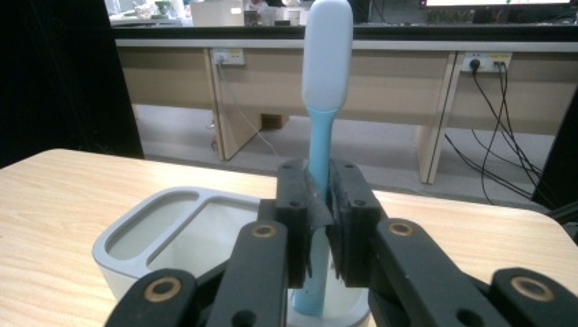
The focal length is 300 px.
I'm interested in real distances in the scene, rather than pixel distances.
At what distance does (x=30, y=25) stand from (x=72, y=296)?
1.326 metres

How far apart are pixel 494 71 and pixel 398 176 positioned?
2.204 ft

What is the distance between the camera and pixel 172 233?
0.547ft

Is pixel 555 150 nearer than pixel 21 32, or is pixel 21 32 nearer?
pixel 555 150

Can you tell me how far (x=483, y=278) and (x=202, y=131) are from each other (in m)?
2.221

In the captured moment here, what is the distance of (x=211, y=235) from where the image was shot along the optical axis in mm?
211

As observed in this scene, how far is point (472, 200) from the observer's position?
142.4 cm

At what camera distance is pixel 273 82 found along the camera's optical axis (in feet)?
4.926

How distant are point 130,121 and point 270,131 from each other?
106.6 centimetres

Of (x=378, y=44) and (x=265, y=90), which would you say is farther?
(x=265, y=90)

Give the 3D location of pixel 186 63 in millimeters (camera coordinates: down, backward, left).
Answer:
(-538, -1587, 551)

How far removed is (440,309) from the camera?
0.048 m

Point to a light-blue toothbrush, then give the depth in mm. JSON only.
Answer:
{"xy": [316, 179], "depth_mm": 98}

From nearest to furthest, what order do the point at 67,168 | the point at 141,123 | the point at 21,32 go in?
the point at 67,168, the point at 21,32, the point at 141,123

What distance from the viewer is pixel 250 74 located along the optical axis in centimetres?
152.1

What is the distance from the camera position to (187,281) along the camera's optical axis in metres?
0.058

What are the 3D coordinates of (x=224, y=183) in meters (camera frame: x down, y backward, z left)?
(0.028, -0.421, 0.092)

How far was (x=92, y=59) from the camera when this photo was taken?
1.199 metres
